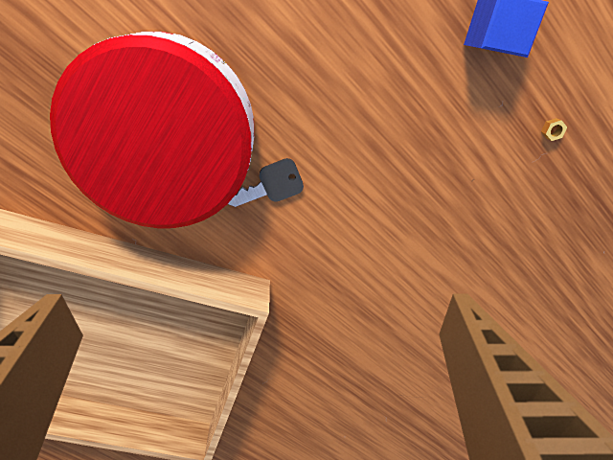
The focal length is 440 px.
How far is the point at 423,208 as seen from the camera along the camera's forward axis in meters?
0.247

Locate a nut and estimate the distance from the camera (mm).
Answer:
(558, 130), 228 mm

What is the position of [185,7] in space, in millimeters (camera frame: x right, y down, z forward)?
(-54, -99, 194)

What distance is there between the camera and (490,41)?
18.8cm

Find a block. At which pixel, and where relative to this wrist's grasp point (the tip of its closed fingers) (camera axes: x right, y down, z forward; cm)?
(506, 25), offset (9.7, -10.9, 7.1)

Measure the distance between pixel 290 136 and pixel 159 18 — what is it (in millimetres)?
80

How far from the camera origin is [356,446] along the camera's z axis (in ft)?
1.102

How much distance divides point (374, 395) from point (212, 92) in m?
0.237

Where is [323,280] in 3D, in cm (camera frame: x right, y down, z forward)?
(1.0, 3.1, 26.5)

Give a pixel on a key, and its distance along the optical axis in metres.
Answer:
(272, 183), 0.231 metres

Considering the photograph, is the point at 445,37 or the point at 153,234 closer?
the point at 445,37

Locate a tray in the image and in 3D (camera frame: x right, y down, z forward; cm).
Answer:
[135,337], at (-10.7, 6.7, 27.2)

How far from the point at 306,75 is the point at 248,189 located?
0.214ft

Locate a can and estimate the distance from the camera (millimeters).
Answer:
(153, 128), 183 millimeters

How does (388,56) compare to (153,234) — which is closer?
(388,56)

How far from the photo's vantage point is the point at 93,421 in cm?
28.2

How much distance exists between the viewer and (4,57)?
19.9cm

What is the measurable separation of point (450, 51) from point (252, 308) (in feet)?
0.534

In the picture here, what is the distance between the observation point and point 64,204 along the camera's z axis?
0.233 metres

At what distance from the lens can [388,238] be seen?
254 mm

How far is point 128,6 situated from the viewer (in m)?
0.193

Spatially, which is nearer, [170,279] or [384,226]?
[170,279]
